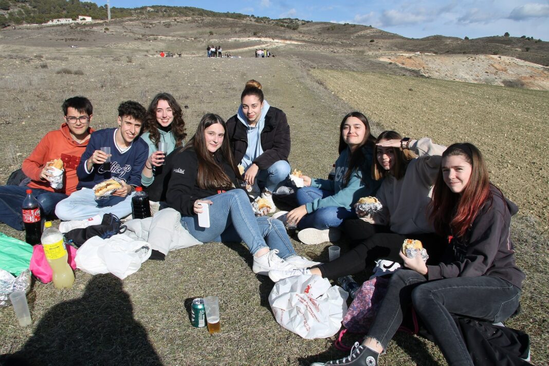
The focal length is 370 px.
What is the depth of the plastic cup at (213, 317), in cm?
293.9
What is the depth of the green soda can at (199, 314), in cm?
295.3
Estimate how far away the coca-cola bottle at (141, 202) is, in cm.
448.8
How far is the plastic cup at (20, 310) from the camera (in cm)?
290.4
